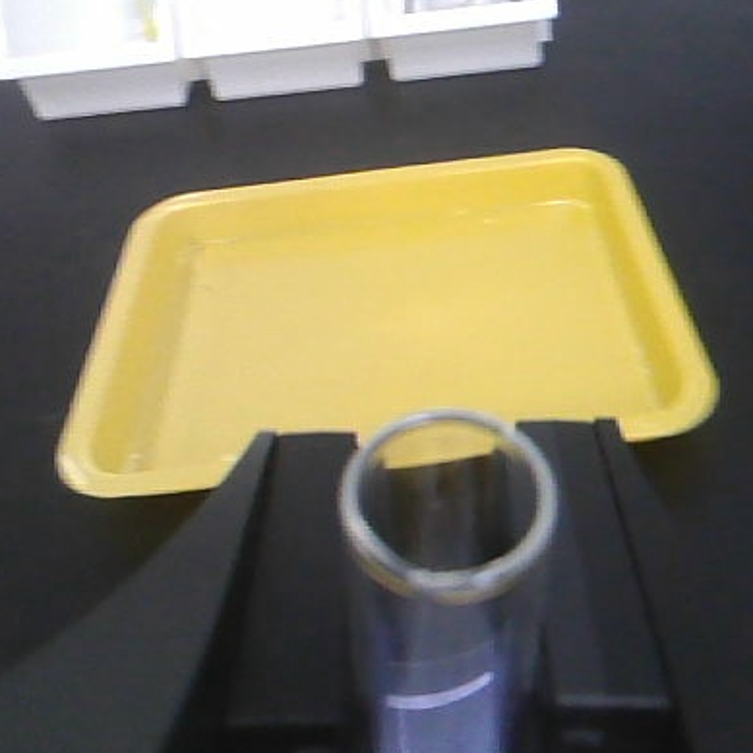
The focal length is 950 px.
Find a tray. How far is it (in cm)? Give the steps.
Position in the image: (502, 287)
Edges: (90, 351), (675, 285)
Size in pixels = √((675 - 90)² + (351 - 285)²) = 589 px
Real size ≈ 33.7 cm
Distance = focal length · real size / size in pixels = 950 · 33.7 / 589 = 54.4 cm
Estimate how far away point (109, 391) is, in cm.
52.6
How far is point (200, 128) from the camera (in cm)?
80.5
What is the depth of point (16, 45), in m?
0.807
